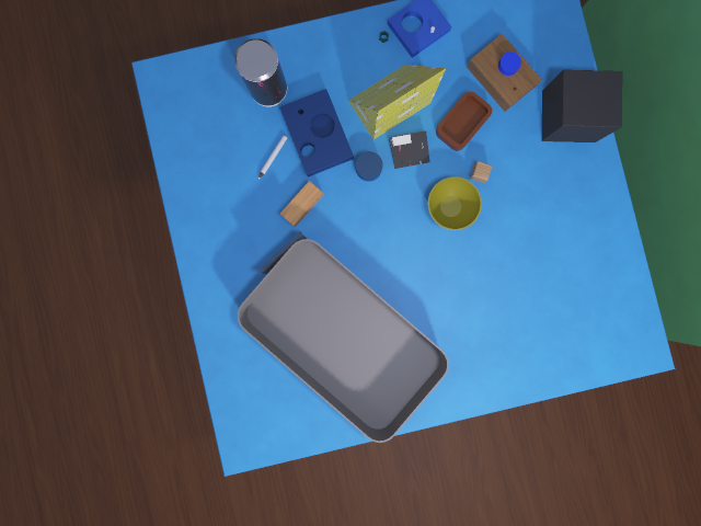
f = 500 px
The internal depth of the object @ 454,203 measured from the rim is 3.3cm.
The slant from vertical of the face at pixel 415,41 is 90 degrees.
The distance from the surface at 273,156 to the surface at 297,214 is 11.4cm.
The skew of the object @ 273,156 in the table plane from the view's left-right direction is 58 degrees.
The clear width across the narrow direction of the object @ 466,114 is 4.5cm.
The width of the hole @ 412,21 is 3.8cm.
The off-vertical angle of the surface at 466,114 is 90 degrees.
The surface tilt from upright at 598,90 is 90 degrees.
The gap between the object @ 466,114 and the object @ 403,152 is 2.0cm.
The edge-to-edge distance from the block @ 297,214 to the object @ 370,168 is 6.8cm.
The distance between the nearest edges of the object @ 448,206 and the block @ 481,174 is 1.7cm.
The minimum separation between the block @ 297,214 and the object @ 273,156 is 7.0cm.
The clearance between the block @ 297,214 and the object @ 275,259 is 1.0cm.
